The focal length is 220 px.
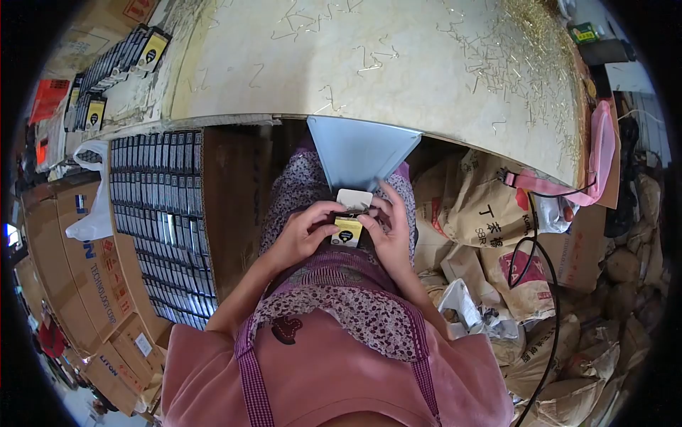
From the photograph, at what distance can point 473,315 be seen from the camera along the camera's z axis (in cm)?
69.8

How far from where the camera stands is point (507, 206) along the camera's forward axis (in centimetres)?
46.6

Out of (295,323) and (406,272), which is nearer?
(295,323)

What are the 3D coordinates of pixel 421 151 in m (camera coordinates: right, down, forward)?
(0.347, -0.291, 0.896)

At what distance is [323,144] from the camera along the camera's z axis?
287 mm

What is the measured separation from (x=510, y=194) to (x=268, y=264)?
58.4 centimetres

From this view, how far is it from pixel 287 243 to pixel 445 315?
847 mm

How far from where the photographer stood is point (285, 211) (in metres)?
0.44

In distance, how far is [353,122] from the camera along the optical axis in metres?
0.25

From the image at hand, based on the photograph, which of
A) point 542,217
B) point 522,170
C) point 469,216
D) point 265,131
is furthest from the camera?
point 265,131

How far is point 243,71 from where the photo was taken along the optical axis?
0.718 ft

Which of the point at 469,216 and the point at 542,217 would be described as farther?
the point at 469,216

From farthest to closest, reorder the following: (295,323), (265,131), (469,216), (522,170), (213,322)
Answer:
(265,131)
(469,216)
(522,170)
(213,322)
(295,323)

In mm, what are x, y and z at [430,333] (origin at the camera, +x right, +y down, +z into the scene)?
(102, 136, 217)

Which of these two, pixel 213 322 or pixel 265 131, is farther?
pixel 265 131

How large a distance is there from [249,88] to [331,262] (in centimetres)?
28.0

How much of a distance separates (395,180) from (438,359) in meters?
0.40

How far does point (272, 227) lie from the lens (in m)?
0.42

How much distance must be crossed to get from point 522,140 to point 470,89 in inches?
4.96

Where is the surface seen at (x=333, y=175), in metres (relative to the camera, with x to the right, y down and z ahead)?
(-0.015, -0.064, 0.335)

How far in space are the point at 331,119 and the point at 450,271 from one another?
0.94 metres

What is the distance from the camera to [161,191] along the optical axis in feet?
0.97

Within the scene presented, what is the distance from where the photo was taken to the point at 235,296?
0.31m
